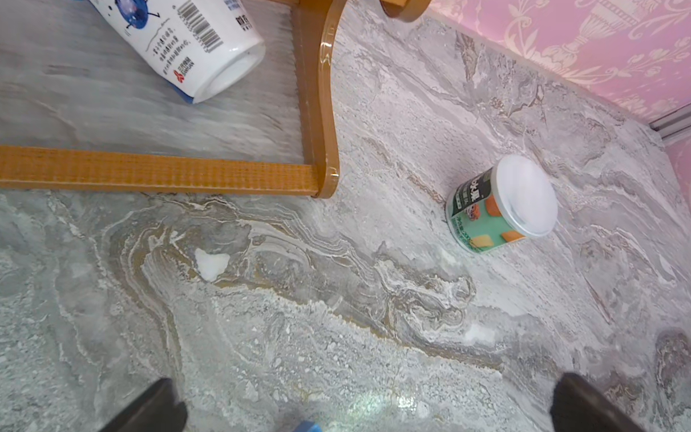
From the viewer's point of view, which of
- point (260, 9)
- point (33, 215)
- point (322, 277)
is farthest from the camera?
point (260, 9)

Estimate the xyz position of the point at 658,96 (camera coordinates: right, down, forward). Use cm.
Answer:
(55.3, -19.8, 62.6)

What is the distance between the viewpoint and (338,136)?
0.329 metres

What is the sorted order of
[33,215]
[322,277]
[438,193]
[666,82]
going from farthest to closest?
[666,82] > [438,193] > [322,277] > [33,215]

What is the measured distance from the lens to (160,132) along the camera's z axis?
0.261 m

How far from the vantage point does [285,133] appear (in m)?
0.302

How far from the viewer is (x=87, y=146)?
0.240 m

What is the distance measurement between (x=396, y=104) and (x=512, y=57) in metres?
0.247

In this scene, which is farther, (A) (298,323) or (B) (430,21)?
(B) (430,21)

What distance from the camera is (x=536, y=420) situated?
330 mm

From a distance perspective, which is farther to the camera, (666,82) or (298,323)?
(666,82)

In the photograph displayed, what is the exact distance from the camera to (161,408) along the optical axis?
0.094m

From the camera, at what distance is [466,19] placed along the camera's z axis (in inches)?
18.96

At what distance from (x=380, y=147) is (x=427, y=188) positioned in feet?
0.188

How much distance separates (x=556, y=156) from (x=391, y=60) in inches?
9.98

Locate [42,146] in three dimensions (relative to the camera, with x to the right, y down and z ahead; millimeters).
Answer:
(-174, -39, 230)

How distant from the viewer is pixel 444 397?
0.981ft

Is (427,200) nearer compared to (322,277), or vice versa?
(322,277)

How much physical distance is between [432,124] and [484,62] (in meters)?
0.154

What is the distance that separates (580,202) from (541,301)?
0.165 meters

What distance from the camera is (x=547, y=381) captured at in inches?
13.78

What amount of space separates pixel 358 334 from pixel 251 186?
123 millimetres

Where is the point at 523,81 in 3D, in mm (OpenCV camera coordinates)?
(246, -174, 499)
